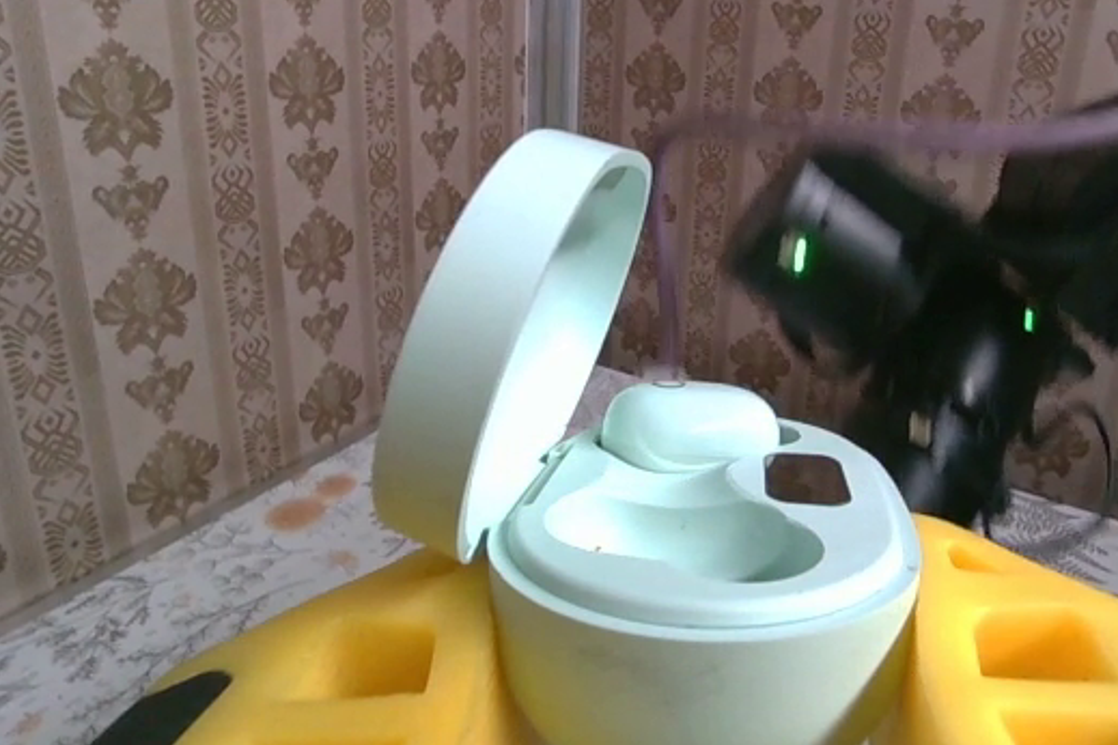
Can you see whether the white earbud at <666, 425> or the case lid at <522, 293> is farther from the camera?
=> Looks like the white earbud.
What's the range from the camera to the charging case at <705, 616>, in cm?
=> Its depth is about 6.0 cm.
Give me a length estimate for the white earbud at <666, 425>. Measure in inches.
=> It measures roughly 0.7 in.
